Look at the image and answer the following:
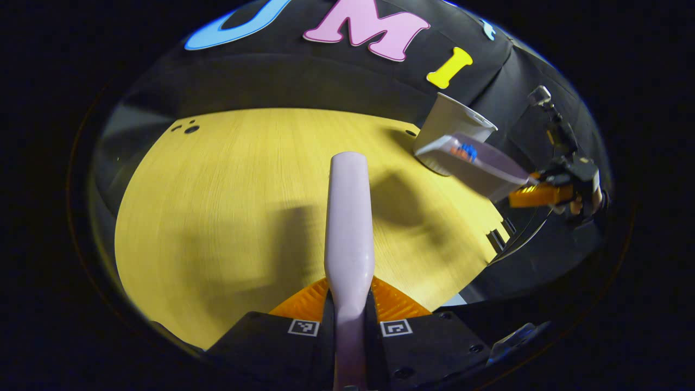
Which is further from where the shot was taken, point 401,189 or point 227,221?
point 401,189

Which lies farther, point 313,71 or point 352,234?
point 313,71

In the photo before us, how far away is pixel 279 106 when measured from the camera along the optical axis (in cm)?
47.5

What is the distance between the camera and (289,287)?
18.5 centimetres

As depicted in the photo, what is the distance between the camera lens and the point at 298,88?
1.408ft

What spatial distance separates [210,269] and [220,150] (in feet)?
0.940

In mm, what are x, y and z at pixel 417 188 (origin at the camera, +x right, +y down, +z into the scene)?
(165, -28, 381)

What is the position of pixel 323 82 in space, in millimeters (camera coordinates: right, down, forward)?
(-73, -421, 432)

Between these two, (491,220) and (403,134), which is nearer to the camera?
(491,220)

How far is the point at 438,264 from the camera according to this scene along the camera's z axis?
263 millimetres

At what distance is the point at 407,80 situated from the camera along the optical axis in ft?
1.532

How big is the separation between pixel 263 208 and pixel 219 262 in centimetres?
11.7

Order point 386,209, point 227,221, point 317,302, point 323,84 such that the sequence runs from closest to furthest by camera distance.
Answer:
point 317,302 < point 227,221 < point 386,209 < point 323,84

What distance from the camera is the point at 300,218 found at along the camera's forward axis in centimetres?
25.5

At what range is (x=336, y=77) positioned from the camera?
0.423m

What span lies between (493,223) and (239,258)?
65.0 cm

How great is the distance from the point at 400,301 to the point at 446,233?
28.2 centimetres

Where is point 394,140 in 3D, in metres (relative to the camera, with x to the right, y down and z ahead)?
(0.153, -0.216, 0.515)

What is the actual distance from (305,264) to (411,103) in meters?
0.737

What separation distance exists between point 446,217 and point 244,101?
694 millimetres

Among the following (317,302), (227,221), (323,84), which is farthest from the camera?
(323,84)

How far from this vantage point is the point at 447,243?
29.9cm

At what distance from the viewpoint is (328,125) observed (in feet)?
1.525
